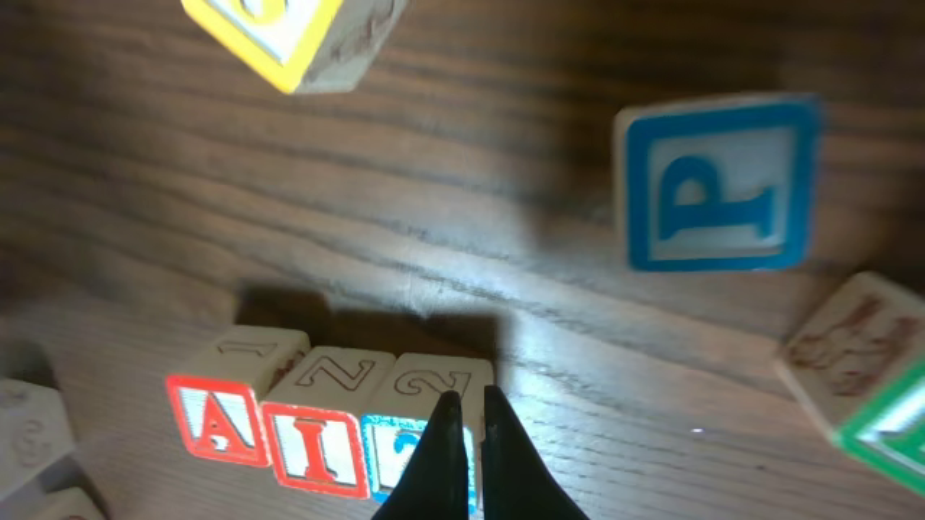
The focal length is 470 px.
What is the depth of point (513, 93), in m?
0.113
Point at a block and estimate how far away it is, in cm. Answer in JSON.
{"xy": [714, 165], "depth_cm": 8.1}
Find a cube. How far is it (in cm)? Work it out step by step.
Position in the image: (315, 402)
Edges: (308, 490), (335, 347)
Size in the image = √((335 − 308)² + (490 − 347)²) = 146 px
Real size ≈ 4.1 cm
Distance from the camera = focal length × real size ÷ size in the image = 470 × 4.1 ÷ 146 = 13.2 cm
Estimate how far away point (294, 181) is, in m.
0.135
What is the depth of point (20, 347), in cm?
19.0
